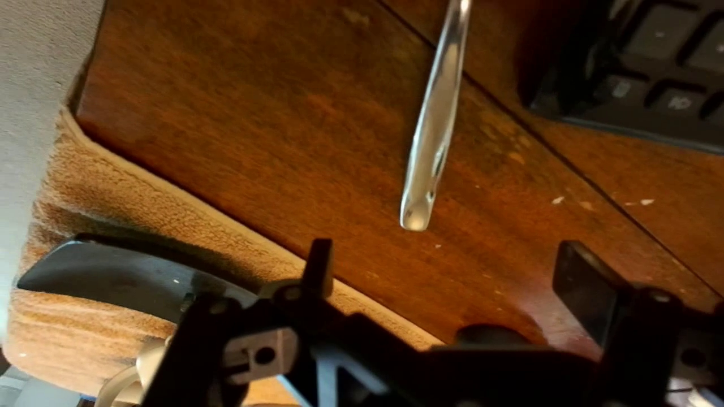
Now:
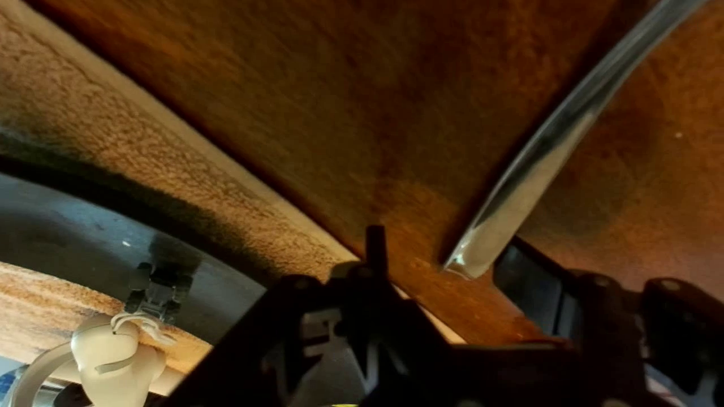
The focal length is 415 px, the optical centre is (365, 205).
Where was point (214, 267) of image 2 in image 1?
[235, 291]
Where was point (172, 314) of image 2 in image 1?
hidden
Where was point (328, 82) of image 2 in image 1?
[284, 177]
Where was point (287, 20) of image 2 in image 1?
[256, 152]
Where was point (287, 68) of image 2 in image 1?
[260, 173]
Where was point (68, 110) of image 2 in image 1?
[143, 206]
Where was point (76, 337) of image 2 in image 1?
[139, 357]
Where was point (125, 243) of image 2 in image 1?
[175, 281]
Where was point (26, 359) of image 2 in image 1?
[93, 391]
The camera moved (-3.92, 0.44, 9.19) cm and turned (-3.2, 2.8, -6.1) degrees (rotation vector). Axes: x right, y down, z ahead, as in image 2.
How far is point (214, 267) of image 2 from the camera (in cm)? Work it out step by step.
Same point in image 1: (235, 291)
Lens distortion: small
With the camera's turn undone = (235, 291) rotated by (3.2, -2.8, 6.1) degrees = (206, 253)
Disparity in y = 253 - 267 = -14 px
Pixels from centre = 253 - 205 = 48 px
Depth = (focal length × move down - pixels from centre × move ahead) / disparity = (415 × 0.44 - 48 × 9.19) / (-14) = (182.6 - 441.12) / (-14) = -258.52 / (-14) = 18.5 cm
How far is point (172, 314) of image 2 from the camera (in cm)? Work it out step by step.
Same point in image 1: hidden, so can't triangulate
Depth ≈ 21.1 cm
